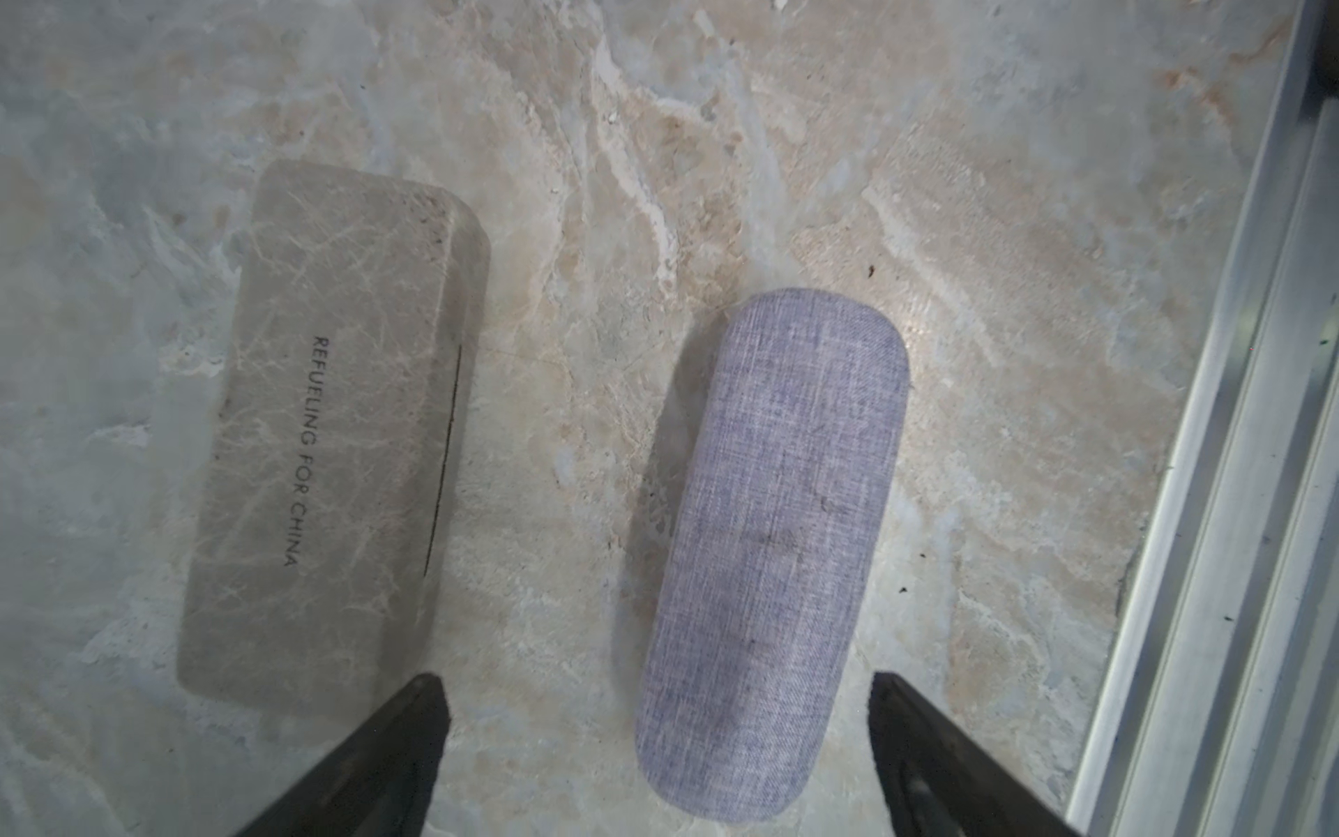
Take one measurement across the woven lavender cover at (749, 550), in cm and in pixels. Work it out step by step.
Actual span ~ 5.7 cm
Edges: (674, 532), (865, 579)
Span in pixels = sqrt((865 - 674)**2 + (579 - 532)**2) = 197 px
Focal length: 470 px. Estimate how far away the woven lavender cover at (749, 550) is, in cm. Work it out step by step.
Depth = focal length * actual span / span in pixels = 470 * 5.7 / 197 = 13.6 cm
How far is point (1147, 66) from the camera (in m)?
0.17
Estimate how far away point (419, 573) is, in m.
0.16
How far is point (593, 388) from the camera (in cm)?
17.5
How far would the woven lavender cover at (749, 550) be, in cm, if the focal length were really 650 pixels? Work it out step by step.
Depth = focal length * actual span / span in pixels = 650 * 5.7 / 197 = 18.8 cm
